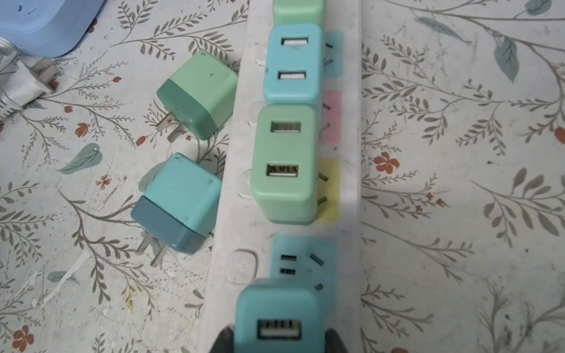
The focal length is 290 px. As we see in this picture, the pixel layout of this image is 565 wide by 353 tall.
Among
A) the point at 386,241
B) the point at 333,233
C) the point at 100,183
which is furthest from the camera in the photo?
the point at 100,183

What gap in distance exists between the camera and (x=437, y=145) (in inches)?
7.40

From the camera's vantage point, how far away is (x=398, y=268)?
167 mm

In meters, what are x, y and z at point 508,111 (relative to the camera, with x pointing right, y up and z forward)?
(0.148, 0.040, 0.190)

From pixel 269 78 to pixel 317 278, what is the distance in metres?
0.09

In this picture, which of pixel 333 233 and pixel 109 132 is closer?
pixel 333 233

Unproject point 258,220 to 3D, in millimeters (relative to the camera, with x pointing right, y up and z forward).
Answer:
(-13, -23, 155)

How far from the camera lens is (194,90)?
19.1 centimetres

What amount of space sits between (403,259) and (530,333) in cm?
6.9

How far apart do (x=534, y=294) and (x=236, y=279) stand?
0.524 feet

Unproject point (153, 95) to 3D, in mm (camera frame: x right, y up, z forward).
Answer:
(-102, 60, 228)

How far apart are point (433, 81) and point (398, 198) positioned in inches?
3.37

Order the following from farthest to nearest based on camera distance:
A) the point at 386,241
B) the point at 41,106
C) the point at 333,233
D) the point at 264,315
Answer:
1. the point at 41,106
2. the point at 386,241
3. the point at 333,233
4. the point at 264,315

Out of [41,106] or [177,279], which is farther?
[41,106]

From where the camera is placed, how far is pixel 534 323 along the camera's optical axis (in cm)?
15.1

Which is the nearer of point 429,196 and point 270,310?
point 270,310

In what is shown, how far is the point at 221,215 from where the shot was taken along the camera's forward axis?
15.9 centimetres

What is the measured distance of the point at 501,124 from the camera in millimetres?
188

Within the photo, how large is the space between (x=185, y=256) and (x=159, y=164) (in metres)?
0.07

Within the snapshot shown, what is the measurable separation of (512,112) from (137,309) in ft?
0.87

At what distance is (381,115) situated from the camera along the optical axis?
0.654 feet

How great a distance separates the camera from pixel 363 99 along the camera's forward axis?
20.5 centimetres

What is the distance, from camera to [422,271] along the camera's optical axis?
0.17 m
